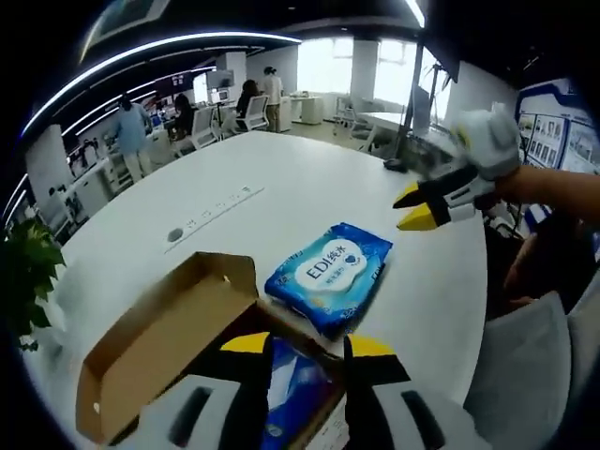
<question>What's the distance from my viewpoint to point (476, 282)?</question>
<answer>About 28.2 cm</answer>
<question>Camera-to-point (231, 84) range?</question>
<answer>About 238.2 cm</answer>
<question>Which sits further from the lens, point (318, 167) or point (443, 306)?</question>
<answer>Point (318, 167)</answer>
<question>Of point (295, 173) and point (266, 341), which is a longer way from the camera?</question>
<answer>Point (295, 173)</answer>
<question>Point (295, 173) and point (443, 306): distance?</question>
<answer>About 48.9 cm</answer>
<question>Camera distance of point (394, 110)?</question>
<answer>About 308.3 cm</answer>
